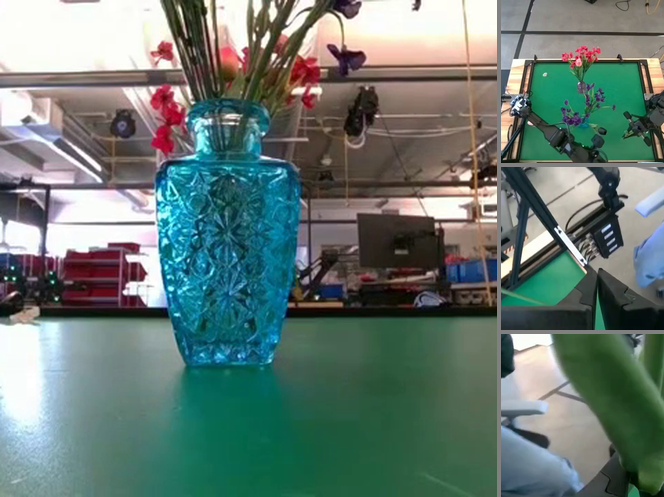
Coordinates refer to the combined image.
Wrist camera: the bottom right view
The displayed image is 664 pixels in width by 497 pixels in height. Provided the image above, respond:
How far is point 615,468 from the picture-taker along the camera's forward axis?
2.99 inches

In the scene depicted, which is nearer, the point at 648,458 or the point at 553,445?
the point at 648,458

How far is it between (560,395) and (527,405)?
1526 mm

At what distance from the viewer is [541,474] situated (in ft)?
2.258

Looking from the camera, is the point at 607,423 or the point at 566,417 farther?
the point at 566,417

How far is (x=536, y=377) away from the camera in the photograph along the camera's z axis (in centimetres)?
296.9

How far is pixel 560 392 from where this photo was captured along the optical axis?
8.286 ft

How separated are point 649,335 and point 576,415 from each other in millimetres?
2000

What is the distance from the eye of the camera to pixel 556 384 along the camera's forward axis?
2.704 m

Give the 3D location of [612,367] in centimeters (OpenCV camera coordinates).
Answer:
(1.0, -1.5, 6.1)

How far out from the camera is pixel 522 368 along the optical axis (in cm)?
335.5

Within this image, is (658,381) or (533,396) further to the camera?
(533,396)

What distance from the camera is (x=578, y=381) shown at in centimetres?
6.5

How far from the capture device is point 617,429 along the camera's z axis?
7.0 centimetres

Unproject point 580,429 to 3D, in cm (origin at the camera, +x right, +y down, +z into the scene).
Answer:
(-1.5, 13.1, 187.0)

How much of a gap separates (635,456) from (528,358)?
3.888 m
